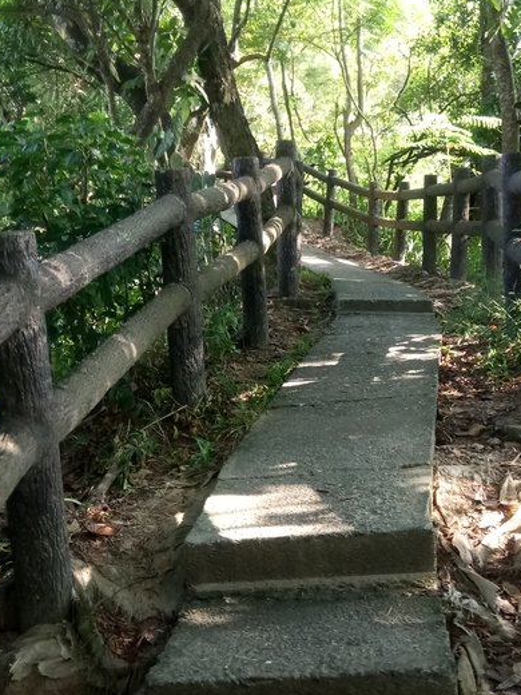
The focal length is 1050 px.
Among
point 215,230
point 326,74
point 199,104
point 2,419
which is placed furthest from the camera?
point 326,74

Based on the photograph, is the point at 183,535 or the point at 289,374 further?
the point at 289,374

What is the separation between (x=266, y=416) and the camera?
4.54 metres

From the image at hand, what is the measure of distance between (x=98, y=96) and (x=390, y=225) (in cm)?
585

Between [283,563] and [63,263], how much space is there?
3.70 feet

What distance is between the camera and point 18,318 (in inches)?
113

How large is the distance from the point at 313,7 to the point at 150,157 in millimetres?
13664

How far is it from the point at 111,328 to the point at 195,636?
2076mm

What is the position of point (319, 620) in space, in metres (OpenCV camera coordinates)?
(0.17, 0.77, 2.90)

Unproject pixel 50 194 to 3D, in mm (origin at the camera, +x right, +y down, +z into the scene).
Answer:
(-879, -638, 4461)

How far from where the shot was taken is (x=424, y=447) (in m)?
3.87

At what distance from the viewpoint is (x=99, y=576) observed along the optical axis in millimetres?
3404

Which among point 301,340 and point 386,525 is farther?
point 301,340

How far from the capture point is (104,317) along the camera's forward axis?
467 cm

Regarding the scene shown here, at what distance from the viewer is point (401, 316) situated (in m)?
6.81

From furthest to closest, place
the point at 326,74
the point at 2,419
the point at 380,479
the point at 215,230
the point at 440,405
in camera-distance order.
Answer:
the point at 326,74
the point at 215,230
the point at 440,405
the point at 380,479
the point at 2,419

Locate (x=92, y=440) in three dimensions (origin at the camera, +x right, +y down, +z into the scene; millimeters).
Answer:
(-710, 396, 4471)

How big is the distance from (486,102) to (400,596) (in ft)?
37.3

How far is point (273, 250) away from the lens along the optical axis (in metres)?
8.82

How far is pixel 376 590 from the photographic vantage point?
10.0 ft

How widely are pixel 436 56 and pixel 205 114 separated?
23.0ft

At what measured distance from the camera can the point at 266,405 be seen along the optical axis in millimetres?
4754

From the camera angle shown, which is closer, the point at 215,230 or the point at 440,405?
the point at 440,405
